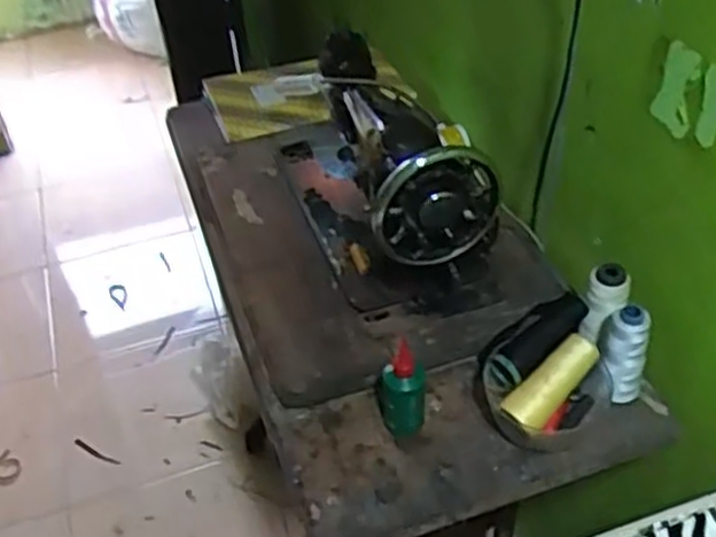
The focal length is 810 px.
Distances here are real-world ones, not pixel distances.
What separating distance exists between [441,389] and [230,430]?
0.921 m

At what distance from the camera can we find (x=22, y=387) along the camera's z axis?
6.228 feet

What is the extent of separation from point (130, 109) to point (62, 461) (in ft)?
4.808

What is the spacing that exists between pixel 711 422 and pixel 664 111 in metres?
0.322

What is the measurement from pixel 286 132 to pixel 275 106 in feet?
0.170

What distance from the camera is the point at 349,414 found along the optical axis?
33.91 inches

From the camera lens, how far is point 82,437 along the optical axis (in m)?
1.746

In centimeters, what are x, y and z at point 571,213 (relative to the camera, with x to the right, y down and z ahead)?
(26.3, -6.7, 100.4)

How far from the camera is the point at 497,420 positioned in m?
0.798

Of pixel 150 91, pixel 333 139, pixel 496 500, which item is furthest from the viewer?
pixel 150 91

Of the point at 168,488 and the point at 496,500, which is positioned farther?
the point at 168,488

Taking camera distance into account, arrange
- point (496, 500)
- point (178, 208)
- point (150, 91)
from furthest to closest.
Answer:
1. point (150, 91)
2. point (178, 208)
3. point (496, 500)

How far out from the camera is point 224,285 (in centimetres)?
100.0

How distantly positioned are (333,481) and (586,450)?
252 mm

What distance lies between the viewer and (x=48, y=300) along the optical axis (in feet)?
6.956

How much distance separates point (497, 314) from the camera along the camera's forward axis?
915 mm

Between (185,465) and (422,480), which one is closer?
(422,480)

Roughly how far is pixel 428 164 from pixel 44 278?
1.686m

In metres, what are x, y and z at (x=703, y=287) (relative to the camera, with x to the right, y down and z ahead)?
(0.354, 0.019, 0.837)

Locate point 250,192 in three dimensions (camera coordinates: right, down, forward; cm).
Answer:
(-14.9, -10.6, 113.3)

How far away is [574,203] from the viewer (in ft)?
3.269

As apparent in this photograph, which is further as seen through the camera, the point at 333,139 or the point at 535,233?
the point at 333,139

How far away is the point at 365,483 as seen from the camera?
79.7cm
